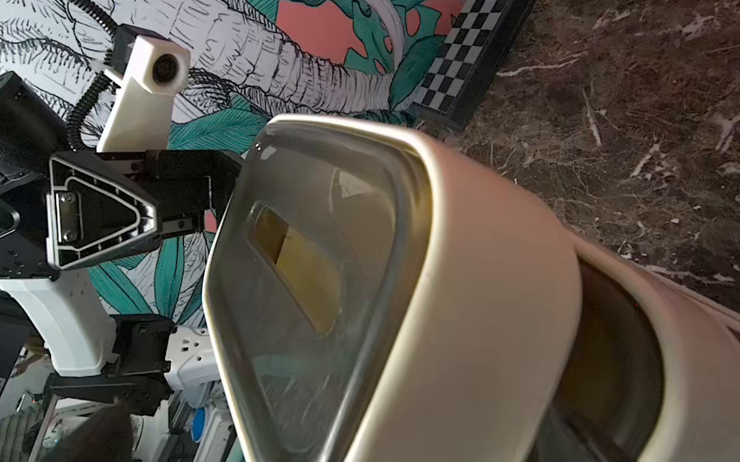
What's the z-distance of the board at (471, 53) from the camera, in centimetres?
Around 67.9 cm.
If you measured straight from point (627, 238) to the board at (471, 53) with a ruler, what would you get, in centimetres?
approx 36.5 cm
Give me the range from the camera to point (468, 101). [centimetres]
I'd say 67.8 cm.
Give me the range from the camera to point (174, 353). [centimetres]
About 53.7 cm from the camera.
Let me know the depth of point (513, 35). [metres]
About 0.662 m.
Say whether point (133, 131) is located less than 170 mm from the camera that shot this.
no
